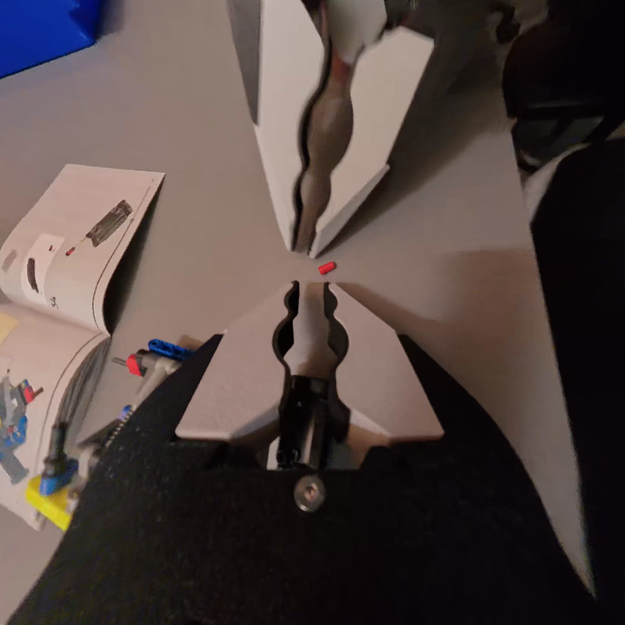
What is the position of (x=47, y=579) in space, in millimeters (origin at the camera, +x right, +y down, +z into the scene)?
(-43, 44, 43)

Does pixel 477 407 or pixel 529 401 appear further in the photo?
pixel 529 401

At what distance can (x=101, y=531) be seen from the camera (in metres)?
0.05

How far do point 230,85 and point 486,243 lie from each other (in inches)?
8.67

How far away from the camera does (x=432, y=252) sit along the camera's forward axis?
15.4 cm

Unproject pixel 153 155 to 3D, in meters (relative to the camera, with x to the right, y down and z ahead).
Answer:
(-0.127, -0.126, 0.210)

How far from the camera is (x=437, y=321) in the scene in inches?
5.80

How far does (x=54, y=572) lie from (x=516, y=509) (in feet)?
0.27

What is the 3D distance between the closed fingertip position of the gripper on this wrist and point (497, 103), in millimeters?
158

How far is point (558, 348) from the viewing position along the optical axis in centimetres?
13.5

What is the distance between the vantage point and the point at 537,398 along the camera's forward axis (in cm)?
13.2

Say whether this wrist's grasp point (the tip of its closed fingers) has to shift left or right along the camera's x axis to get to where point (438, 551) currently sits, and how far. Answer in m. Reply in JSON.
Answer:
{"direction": "right", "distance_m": 0.021}

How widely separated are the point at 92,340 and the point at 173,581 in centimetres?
19.8

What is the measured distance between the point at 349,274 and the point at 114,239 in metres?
0.17

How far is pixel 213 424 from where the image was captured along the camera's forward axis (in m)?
0.07

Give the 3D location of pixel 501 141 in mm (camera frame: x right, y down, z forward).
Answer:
(111, -101, 155)

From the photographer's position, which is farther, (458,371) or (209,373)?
(458,371)

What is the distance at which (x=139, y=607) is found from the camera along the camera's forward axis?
0.04 metres

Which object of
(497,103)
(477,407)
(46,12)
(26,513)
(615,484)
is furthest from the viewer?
(46,12)

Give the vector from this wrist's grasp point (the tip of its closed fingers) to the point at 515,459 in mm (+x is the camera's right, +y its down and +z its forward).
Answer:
(46, 48, -93)

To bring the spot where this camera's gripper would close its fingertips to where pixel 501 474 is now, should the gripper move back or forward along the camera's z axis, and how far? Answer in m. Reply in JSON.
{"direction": "back", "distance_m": 0.096}

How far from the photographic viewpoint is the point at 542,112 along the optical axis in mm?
193

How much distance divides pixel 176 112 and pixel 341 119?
13.7 cm

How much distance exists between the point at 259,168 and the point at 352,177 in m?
0.09

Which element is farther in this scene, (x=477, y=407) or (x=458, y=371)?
(x=458, y=371)

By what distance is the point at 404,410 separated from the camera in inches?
2.76

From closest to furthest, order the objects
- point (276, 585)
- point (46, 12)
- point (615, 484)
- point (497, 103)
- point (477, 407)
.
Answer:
point (276, 585), point (477, 407), point (615, 484), point (497, 103), point (46, 12)
